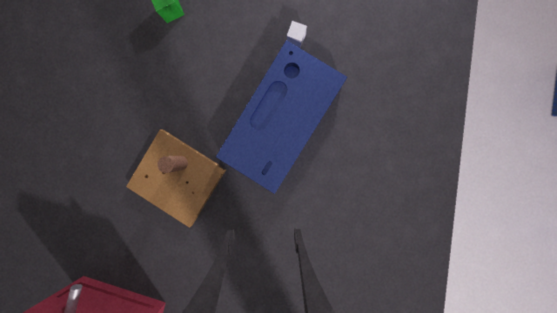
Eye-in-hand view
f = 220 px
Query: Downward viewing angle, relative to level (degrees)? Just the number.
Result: 87
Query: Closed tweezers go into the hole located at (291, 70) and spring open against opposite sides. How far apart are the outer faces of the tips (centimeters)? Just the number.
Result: 2.4
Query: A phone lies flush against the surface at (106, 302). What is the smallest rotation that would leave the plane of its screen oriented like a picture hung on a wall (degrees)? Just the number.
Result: 0
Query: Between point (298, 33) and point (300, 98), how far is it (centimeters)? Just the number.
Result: 10.2
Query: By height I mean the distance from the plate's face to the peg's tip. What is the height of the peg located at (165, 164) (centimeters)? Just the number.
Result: 4.4
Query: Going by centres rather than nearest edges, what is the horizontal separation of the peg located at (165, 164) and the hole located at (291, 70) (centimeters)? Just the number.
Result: 22.9
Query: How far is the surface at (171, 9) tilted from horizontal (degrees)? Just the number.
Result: 89
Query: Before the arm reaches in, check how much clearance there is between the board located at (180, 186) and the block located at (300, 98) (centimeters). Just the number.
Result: 1.5
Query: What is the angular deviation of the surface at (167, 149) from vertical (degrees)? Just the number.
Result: 90
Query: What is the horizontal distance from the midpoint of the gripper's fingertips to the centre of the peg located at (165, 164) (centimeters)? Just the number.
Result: 16.5
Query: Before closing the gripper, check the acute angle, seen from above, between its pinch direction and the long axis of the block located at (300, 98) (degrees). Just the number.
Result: 57
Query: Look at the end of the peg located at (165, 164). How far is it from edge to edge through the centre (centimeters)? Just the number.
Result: 2.4
